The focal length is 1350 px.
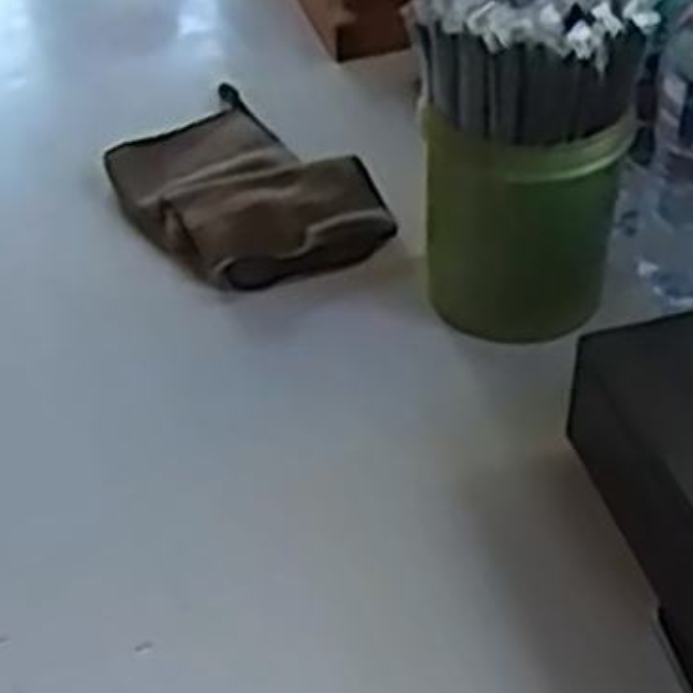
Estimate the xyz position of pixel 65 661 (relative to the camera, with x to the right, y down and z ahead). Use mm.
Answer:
(-137, 153, 660)

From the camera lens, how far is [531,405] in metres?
0.765

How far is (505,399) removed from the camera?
2.543 ft

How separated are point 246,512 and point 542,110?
0.866ft

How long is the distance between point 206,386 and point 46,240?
15.7 cm

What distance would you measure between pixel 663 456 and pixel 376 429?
16.5cm

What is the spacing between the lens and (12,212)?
0.878m

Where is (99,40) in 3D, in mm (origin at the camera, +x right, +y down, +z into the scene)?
(-200, -248, 1093)

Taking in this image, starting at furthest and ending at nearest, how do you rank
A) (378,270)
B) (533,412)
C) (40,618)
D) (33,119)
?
(33,119)
(378,270)
(533,412)
(40,618)

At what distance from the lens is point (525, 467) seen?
74.1 cm

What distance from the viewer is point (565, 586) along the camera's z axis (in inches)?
27.13

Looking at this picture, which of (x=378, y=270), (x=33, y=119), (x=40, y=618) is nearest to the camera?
(x=40, y=618)

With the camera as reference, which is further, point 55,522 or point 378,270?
point 378,270

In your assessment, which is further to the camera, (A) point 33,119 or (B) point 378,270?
(A) point 33,119

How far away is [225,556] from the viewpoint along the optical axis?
709mm

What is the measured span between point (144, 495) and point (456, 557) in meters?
0.171

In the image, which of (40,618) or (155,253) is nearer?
(40,618)

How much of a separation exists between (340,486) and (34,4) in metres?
0.546

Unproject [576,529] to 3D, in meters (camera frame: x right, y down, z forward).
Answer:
(0.121, 0.096, 0.713)

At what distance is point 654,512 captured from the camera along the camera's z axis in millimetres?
695

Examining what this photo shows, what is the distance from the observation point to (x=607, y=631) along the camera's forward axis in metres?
0.670

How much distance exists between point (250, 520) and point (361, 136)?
0.412m

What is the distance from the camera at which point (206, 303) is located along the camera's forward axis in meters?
0.836
